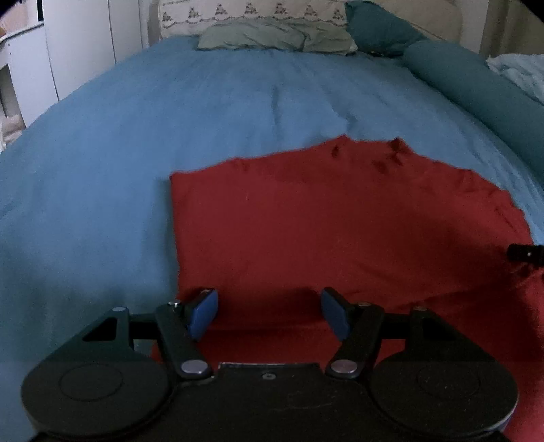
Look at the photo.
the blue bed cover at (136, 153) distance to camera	269 millimetres.
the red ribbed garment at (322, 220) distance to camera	204 millimetres.
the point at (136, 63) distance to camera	597 millimetres.
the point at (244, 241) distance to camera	186 millimetres.
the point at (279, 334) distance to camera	148 millimetres.
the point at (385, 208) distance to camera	217 millimetres.
